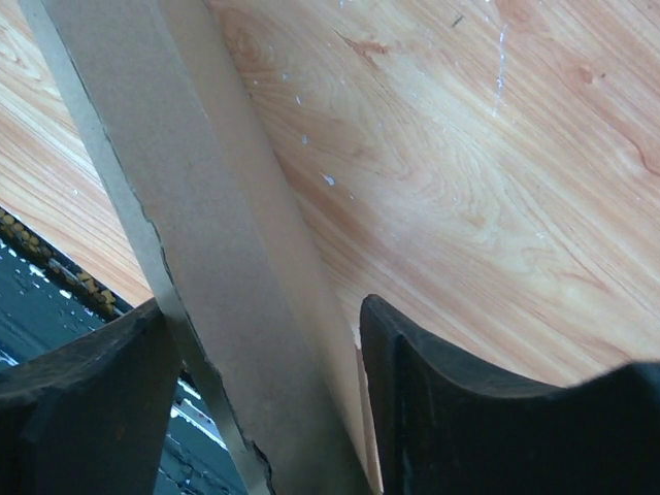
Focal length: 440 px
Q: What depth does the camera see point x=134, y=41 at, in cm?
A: approx. 10.5 centimeters
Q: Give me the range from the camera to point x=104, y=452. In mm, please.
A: approx. 77 millimeters
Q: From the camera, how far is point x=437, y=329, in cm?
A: approx. 27.0 centimeters
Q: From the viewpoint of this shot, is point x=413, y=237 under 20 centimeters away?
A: no
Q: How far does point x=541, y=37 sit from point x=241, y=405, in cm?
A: approx. 23.1 centimeters
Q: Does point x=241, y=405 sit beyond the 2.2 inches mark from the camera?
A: yes
